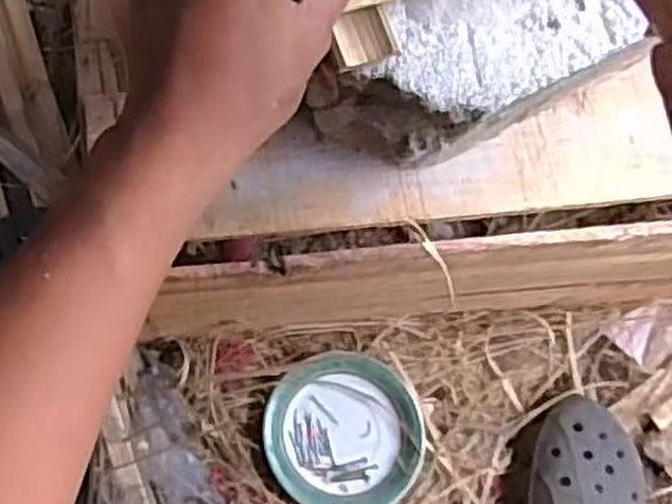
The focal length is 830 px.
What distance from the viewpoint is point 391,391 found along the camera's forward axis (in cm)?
74.7

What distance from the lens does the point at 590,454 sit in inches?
30.49

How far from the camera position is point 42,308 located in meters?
0.266

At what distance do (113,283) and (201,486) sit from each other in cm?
49.1

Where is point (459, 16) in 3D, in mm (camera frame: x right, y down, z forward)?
(56, -111, 396)

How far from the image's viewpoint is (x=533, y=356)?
2.678 ft

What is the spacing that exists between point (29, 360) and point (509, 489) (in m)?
0.622

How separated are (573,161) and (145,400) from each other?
43.6 centimetres

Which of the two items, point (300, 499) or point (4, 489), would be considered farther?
point (300, 499)

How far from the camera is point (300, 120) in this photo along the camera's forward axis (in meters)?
0.468

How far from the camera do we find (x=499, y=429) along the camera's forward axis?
2.628ft

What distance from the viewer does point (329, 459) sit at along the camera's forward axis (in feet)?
2.448

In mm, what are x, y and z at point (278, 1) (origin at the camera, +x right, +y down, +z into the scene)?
(-22, -94, 306)

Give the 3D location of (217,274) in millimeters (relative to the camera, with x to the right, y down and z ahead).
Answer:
(-66, 12, 454)

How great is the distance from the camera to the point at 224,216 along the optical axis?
0.450 m

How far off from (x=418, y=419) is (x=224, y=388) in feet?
0.554

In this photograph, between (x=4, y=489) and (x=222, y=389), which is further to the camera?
(x=222, y=389)

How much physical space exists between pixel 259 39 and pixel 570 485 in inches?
22.50

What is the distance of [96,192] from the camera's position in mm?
285

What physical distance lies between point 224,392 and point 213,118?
0.475m
